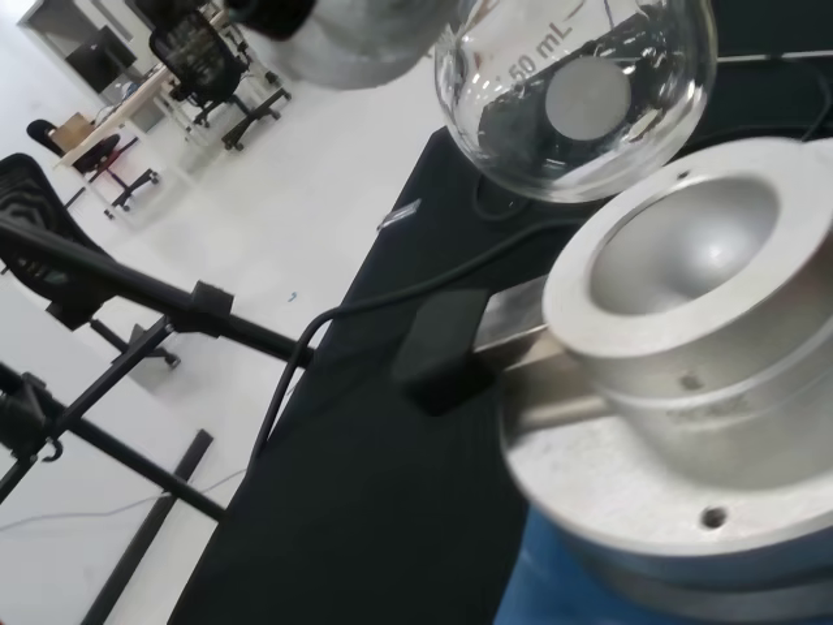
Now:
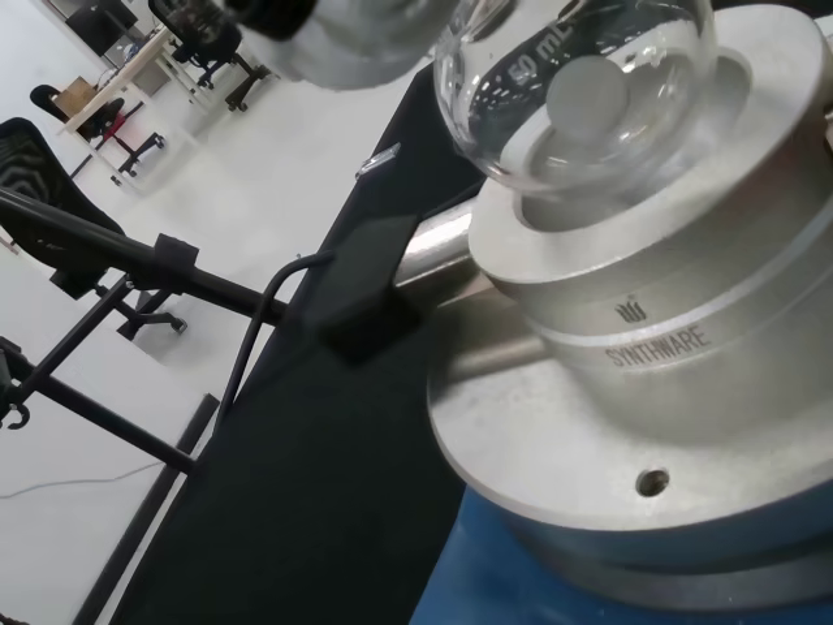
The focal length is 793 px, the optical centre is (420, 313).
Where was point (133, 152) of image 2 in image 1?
[127, 188]
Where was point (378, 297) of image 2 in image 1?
[460, 359]
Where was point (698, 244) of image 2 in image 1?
[747, 331]
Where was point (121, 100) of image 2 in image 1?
[117, 136]
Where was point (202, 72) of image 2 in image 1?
[199, 111]
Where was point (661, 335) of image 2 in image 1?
[716, 401]
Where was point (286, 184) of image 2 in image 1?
[283, 222]
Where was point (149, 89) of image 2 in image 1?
[144, 125]
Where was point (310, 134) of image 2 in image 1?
[306, 174]
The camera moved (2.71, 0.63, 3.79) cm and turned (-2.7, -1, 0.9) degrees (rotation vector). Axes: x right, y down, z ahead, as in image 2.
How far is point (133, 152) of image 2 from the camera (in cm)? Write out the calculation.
Match in image 1: (127, 188)
Lens distortion: small
Corrected for the turn = (127, 188) rotated by (2.7, 1, -0.9) degrees = (138, 155)
Disparity in x = 138 - 133 = 5 px, too small to triangulate
Estimated depth ~ 580.1 cm
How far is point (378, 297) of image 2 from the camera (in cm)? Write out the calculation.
Match in image 1: (460, 359)
Lens distortion: small
Corrected for the turn = (460, 359) rotated by (2.7, 1, -0.9) degrees = (474, 321)
Disparity in x = 474 - 378 = 96 px
Pixels from centre = 474 - 420 = 54 px
Depth = (focal length * move right - pixels from centre * move ahead) / disparity = (793 * 2.71 - 54 * 3.79) / 96 = (2149.03 - 204.66) / 96 = 1944.37 / 96 = 20.3 cm
